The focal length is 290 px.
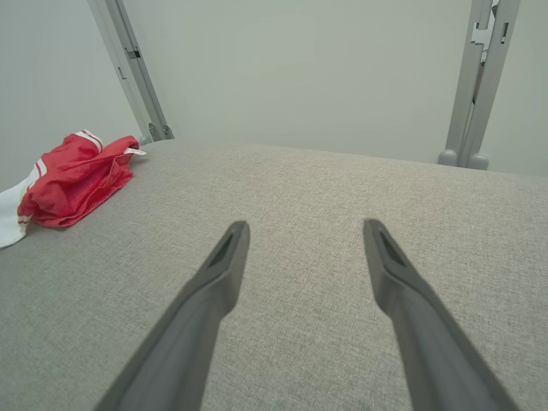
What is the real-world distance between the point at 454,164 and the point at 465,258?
53.9 centimetres

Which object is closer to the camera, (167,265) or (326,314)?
(326,314)

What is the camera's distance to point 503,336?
0.172 metres

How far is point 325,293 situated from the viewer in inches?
8.79

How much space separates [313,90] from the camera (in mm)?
759

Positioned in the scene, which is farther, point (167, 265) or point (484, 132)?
point (484, 132)

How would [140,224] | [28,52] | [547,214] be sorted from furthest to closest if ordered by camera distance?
[28,52], [140,224], [547,214]

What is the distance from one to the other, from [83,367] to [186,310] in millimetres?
208

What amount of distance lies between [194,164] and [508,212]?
0.416 metres

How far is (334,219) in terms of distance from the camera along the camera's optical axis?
293 mm

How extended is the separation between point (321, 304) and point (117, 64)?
39.42 inches

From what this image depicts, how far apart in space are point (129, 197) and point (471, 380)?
1.394ft

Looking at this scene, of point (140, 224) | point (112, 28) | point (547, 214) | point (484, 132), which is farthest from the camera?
point (112, 28)

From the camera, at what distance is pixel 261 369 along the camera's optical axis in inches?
7.37

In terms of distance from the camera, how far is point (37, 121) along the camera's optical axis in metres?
0.747

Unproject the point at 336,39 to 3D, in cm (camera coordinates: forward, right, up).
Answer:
(66.0, 14.6, 38.7)

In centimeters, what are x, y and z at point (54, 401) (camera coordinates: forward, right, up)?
(20.3, -15.4, -13.8)

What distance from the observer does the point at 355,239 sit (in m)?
0.263

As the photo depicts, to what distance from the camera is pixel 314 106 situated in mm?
783

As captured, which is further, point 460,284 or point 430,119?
point 430,119

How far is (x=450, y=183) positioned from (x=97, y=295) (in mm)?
390

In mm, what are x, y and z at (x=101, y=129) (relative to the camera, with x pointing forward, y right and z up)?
(892, -519, 227)

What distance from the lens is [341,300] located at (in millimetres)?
215
